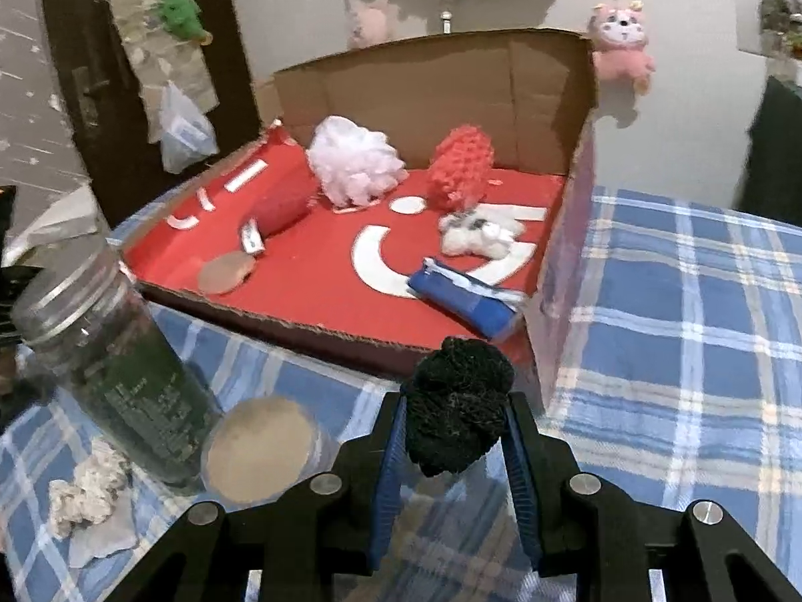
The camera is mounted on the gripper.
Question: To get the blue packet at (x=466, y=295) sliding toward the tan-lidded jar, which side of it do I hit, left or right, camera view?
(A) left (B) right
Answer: B

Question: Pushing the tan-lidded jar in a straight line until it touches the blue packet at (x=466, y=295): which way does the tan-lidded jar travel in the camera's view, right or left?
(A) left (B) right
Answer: B

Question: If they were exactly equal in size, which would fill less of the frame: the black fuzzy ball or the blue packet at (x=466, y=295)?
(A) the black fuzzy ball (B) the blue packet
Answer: B

